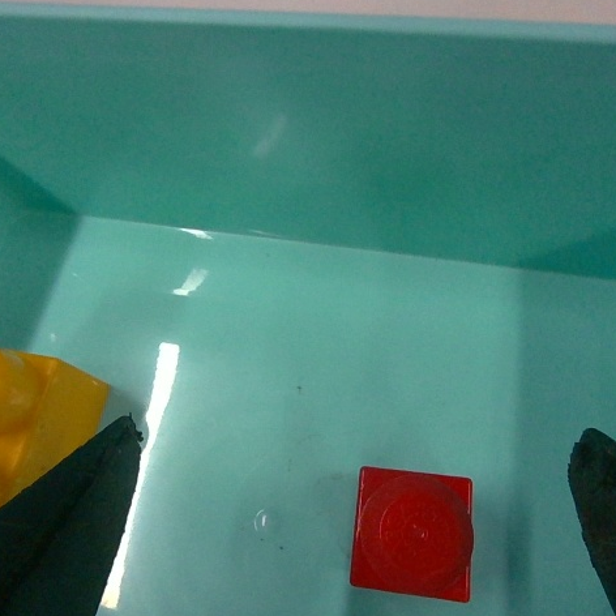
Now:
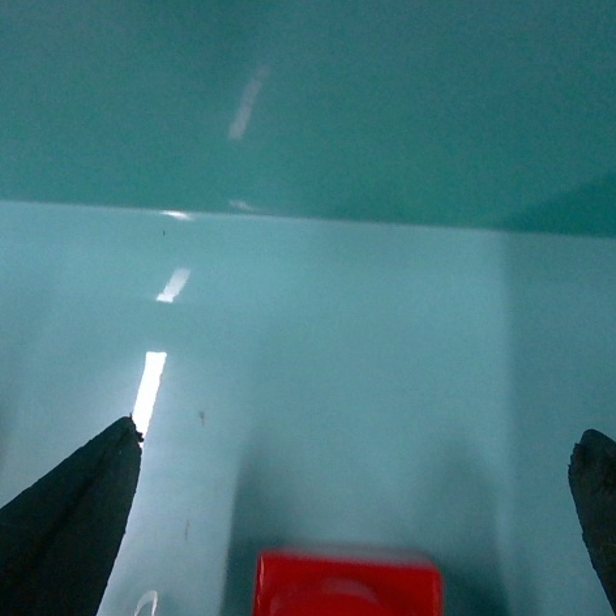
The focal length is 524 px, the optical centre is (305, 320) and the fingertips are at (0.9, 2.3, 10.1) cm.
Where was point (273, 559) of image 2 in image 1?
[369, 469]
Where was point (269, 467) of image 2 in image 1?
[346, 426]
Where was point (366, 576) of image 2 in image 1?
[428, 480]
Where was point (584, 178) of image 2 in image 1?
[585, 230]
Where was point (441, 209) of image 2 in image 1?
[457, 246]
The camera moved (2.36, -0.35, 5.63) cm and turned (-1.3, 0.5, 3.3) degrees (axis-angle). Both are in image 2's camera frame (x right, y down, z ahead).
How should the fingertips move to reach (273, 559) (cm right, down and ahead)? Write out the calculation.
Match in image 1: (369, 469)
Lens distortion: small
With the camera's turn undone = (369, 469) rotated by (1.3, -0.5, -3.3) degrees = (372, 452)
Parallax in y = 452 − 559 = -107 px
Pixels from centre = 452 − 320 = 132 px
Depth = (focal length × move down − pixels from centre × move ahead) / parallax = (524 × (-0.35) − 132 × 5.63) / (-107) = (-183.4 − 743.16) / (-107) = -926.56 / (-107) = 8.7 cm
Right of the camera = (x − centre x) × depth / focal length = (273 − 305) × 8.7 / 524 = -0.5 cm
Down from the camera = (y − centre y) × depth / focal length = (559 − 320) × 8.7 / 524 = 4.0 cm
Offset = (right, down, depth) − fingertips = (-0.5, 4.0, 8.7) − (0.9, 2.3, 10.1) = (-1.4, 1.7, -1.4) cm
Between the fingers? yes
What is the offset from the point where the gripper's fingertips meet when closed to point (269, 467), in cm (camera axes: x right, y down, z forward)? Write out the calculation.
Match in image 1: (346, 426)
Lens distortion: small
With the camera's turn undone = (346, 426) rotated by (1.3, -0.5, -3.3) degrees = (347, 411)
Parallax in x = 347 − 269 = 78 px
Pixels from centre = 347 − 305 = 42 px
Depth = (focal length × move right − pixels from centre × move ahead) / parallax = (524 × 2.36 − 42 × 5.63) / 78 = (1236.64 − 236.46) / 78 = 1000.18 / 78 = 12.8 cm
Right of the camera = (x − centre x) × depth / focal length = (269 − 305) × 12.8 / 524 = -0.9 cm
Down from the camera = (y − centre y) × depth / focal length = (467 − 320) × 12.8 / 524 = 3.6 cm
Offset = (right, down, depth) − fingertips = (-0.9, 3.6, 12.8) − (0.9, 2.3, 10.1) = (-1.8, 1.3, 2.7) cm
Between the fingers? no
